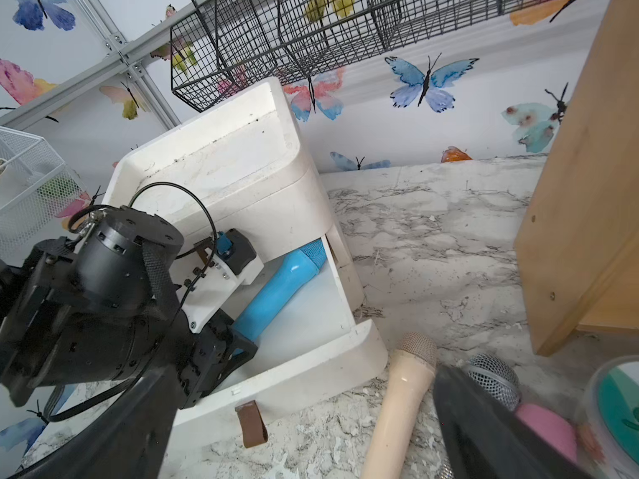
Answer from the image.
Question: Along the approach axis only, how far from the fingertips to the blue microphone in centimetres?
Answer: about 21.2 cm

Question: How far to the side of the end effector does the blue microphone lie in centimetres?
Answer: 0.4 cm to the right

